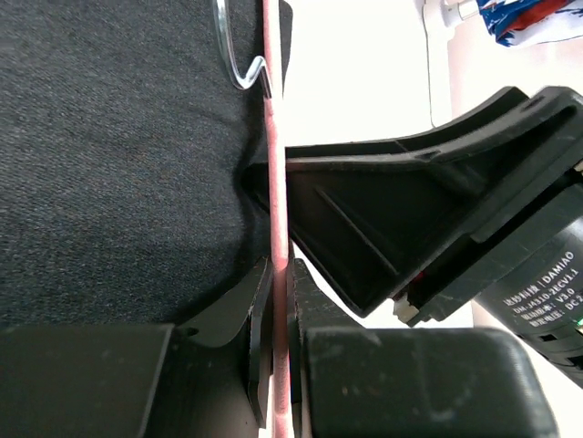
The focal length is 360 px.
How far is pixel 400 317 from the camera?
147 millimetres

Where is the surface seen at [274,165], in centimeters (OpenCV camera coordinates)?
(-0.8, -2.3, 14.2)

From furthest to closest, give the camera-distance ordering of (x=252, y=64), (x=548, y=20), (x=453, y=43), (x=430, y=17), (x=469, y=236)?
(x=453, y=43) → (x=430, y=17) → (x=548, y=20) → (x=252, y=64) → (x=469, y=236)

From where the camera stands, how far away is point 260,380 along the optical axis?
0.084 m

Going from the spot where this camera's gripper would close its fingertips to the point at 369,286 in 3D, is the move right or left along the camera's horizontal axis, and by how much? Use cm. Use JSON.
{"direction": "right", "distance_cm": 3.7}

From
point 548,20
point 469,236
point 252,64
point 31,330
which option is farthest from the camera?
point 548,20

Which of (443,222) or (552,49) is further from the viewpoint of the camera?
(552,49)

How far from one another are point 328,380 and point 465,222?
0.103 m

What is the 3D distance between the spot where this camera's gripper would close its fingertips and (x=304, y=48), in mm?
170

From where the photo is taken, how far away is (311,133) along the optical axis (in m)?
0.243

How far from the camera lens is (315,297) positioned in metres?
0.097

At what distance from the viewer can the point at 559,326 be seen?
0.444 ft

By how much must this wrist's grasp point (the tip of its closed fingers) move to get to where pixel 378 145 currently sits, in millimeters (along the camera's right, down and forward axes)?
(43, -51, 7)

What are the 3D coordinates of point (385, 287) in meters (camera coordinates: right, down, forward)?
(0.036, 0.025, 0.140)

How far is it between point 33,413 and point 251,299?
0.068 m

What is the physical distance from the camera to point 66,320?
91 millimetres

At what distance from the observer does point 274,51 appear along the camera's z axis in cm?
15.3

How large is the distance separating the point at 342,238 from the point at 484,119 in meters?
0.075

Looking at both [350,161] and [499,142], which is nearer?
[499,142]

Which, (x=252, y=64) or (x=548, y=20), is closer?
(x=252, y=64)

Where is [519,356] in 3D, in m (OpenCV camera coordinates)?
(0.021, 0.012, 0.033)

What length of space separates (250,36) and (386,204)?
0.314 feet

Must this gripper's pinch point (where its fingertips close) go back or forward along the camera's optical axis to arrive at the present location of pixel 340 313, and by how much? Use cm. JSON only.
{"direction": "back", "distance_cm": 6.4}

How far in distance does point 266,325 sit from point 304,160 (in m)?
0.077

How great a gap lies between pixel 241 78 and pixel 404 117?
11.43 inches

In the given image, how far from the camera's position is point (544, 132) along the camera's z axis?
4.17 inches

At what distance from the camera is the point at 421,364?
31 mm
